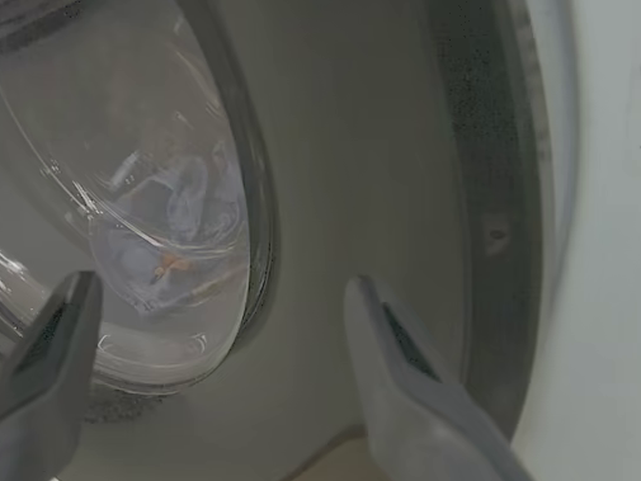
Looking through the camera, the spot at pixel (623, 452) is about 8.3 inches away.
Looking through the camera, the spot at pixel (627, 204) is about 6.6 inches away.
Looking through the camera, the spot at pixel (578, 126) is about 6.5 inches away.
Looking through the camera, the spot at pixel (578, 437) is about 8.5 inches away.
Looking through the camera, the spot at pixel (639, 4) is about 5.6 inches away.
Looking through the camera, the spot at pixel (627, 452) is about 8.3 inches away.
